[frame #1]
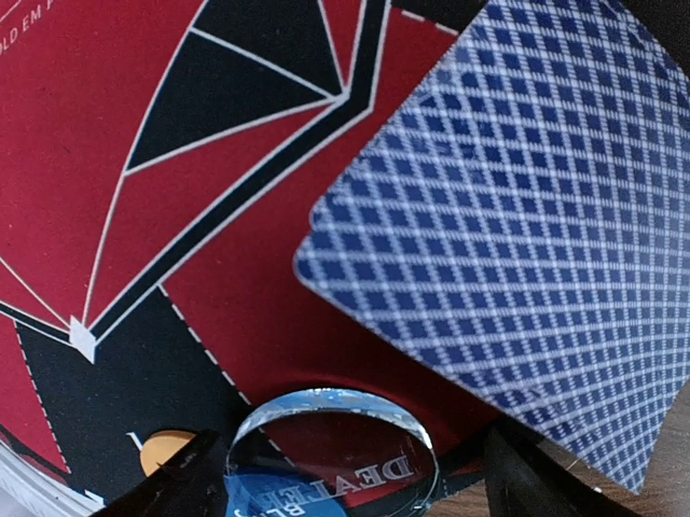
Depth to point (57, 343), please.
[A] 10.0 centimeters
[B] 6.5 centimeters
[A]
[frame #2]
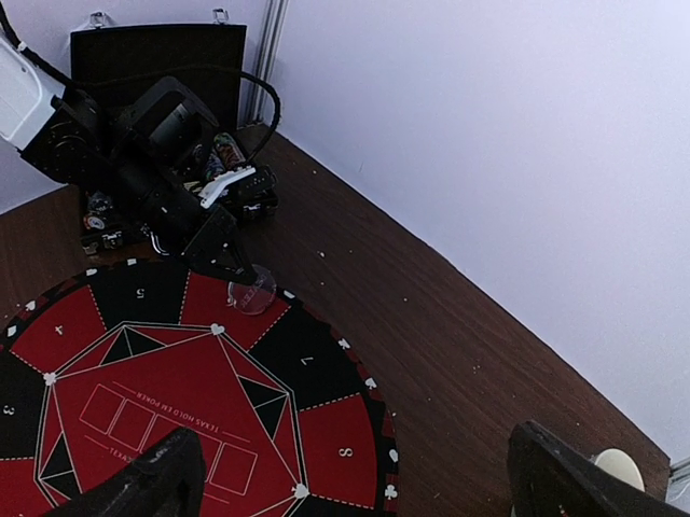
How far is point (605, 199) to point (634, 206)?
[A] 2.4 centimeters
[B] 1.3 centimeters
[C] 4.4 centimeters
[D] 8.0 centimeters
[C]
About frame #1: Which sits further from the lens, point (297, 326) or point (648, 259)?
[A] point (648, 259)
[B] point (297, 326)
[B]
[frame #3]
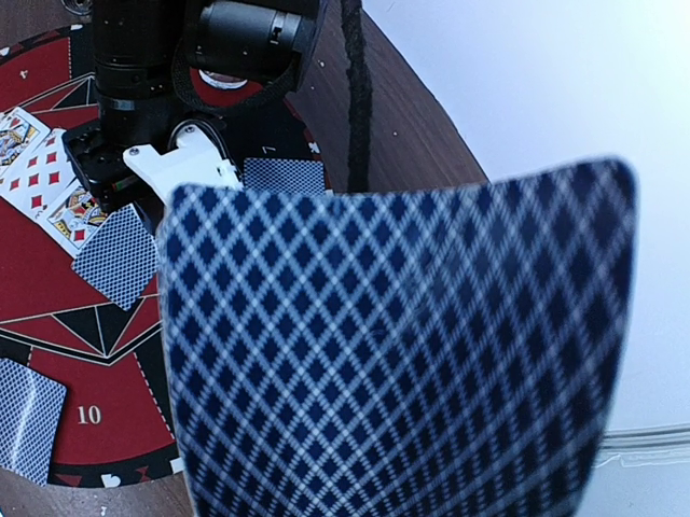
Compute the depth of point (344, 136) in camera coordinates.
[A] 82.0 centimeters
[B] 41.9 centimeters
[B]
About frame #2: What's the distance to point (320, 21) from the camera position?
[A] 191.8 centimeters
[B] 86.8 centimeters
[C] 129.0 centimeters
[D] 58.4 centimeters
[D]
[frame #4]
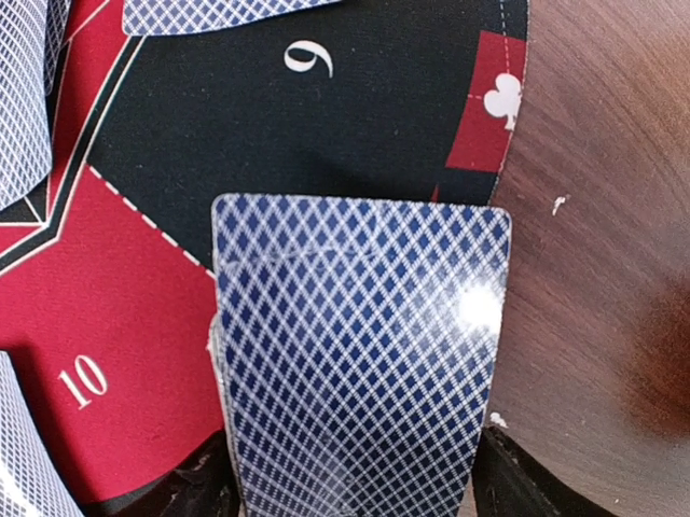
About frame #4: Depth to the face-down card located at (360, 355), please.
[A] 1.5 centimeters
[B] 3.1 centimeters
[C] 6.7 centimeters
[C]
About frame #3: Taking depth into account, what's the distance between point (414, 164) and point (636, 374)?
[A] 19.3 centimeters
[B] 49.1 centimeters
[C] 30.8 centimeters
[B]
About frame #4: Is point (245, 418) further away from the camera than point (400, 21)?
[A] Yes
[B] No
[B]
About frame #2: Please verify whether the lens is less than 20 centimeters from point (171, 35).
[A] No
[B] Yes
[A]
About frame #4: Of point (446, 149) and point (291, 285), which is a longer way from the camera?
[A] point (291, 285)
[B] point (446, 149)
[B]
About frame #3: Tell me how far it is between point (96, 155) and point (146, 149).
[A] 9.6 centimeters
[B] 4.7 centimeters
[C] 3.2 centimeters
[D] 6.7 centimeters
[C]
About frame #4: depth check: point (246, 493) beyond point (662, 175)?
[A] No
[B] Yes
[A]
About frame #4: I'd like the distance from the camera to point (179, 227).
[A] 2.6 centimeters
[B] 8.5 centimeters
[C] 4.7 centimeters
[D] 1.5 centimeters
[B]
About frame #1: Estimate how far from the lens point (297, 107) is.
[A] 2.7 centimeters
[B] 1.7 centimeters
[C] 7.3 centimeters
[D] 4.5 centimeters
[C]
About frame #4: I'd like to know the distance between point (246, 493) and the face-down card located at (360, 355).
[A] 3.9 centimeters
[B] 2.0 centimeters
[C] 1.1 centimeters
[A]
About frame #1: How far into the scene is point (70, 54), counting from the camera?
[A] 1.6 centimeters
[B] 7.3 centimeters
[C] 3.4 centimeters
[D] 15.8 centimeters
[B]
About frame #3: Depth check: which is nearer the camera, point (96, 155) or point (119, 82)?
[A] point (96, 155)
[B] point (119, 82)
[B]
